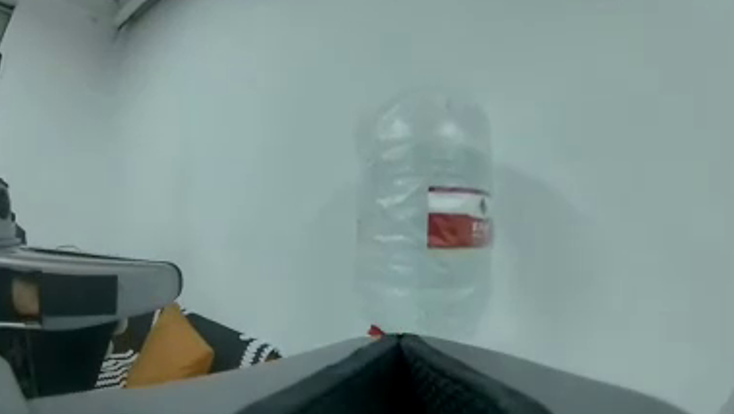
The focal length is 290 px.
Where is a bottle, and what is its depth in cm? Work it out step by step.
Location: (425, 157)
Opposite edges: (358, 213), (492, 215)
Span in pixels = sqrt((492 - 358)**2 + (215 - 213)**2) = 134 px
Physical span ~ 23.9 cm
Depth = focal length * physical span / span in pixels = 290 * 23.9 / 134 = 51.7 cm
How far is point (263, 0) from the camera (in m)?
1.114
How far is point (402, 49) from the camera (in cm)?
82.8
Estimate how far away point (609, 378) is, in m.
0.539
